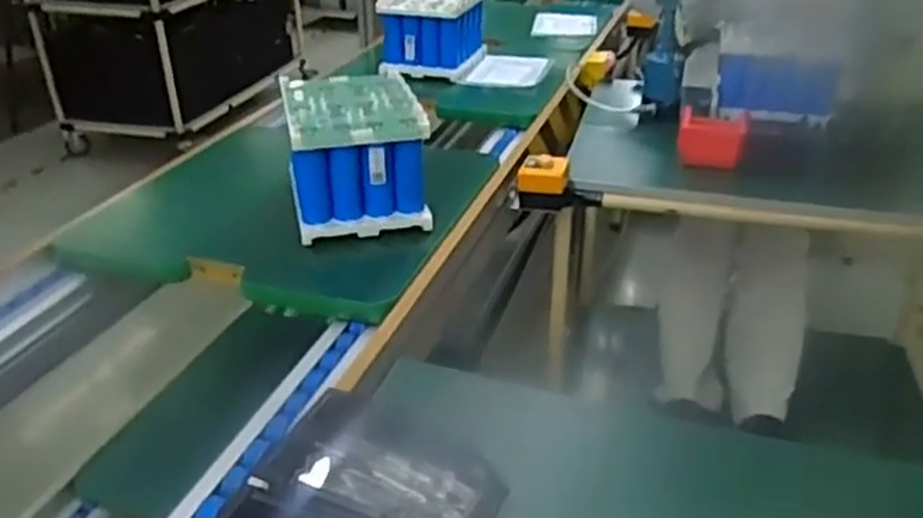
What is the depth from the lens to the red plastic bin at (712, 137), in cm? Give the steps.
Opposite edges: (677, 134), (744, 143)
Actual span across the view ~ 12.2 cm
Apparent span = sqrt((744 - 677)**2 + (143 - 134)**2) = 68 px
Focal length ~ 800 px
Distance from the camera = focal length * actual span / apparent span = 800 * 12.2 / 68 = 143.5 cm
